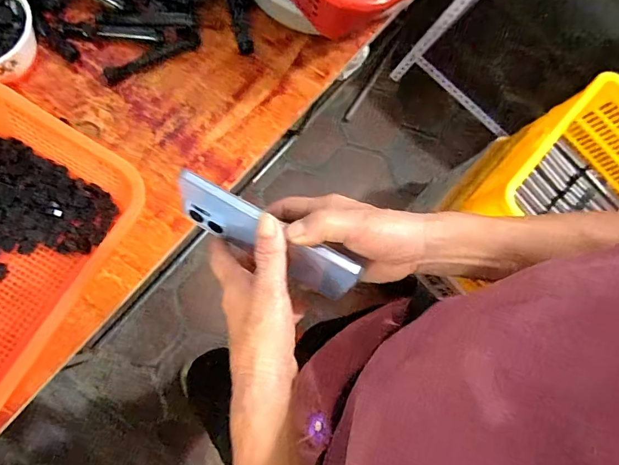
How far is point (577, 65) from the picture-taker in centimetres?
152.1

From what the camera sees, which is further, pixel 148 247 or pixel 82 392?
pixel 82 392

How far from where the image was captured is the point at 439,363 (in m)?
0.255

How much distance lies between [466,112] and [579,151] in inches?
18.41

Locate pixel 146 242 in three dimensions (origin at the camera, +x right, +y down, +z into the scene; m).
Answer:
(-0.218, 0.013, 0.552)

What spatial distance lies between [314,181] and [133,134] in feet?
2.744

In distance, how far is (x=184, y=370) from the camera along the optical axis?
1129 millimetres

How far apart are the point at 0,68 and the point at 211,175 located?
29.0 cm

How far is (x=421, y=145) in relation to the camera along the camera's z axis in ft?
4.798

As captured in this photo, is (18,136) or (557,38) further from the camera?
(557,38)

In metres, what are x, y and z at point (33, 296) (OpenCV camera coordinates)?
(-0.337, 0.077, 0.491)

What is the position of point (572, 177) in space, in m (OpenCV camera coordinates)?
(0.597, -0.124, 1.056)

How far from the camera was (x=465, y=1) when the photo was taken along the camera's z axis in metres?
1.176

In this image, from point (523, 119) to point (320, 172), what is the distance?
81.6 cm

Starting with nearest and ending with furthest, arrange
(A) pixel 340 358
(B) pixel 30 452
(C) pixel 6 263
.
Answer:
(A) pixel 340 358, (C) pixel 6 263, (B) pixel 30 452

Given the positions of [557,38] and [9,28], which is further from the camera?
[557,38]

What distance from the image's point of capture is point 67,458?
2.145ft

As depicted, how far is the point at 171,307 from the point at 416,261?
3.045 ft

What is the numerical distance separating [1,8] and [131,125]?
0.207m

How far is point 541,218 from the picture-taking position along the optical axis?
367 mm

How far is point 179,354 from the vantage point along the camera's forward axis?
1.134m

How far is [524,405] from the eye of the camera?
8.08 inches

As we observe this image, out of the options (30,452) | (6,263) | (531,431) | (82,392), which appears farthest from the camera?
(82,392)
